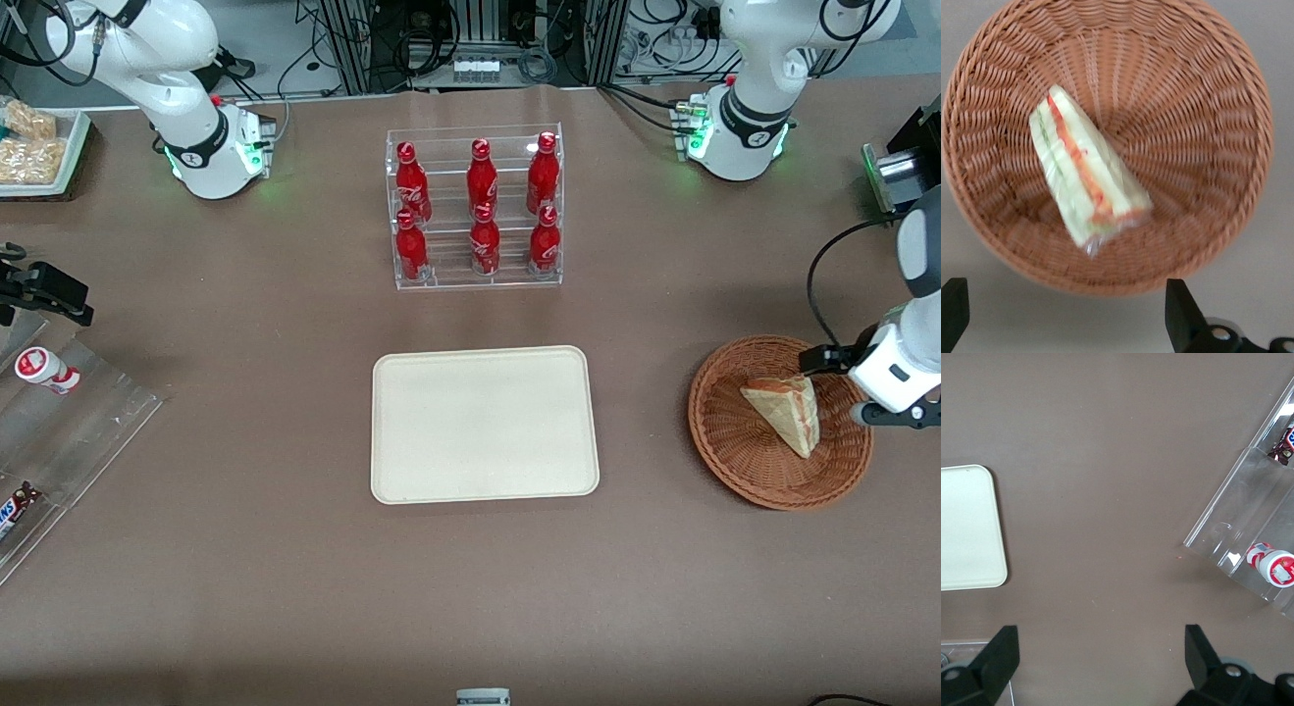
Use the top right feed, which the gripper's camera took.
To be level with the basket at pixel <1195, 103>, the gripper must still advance 175 mm.
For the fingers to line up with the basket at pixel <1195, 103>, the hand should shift 110 mm right.
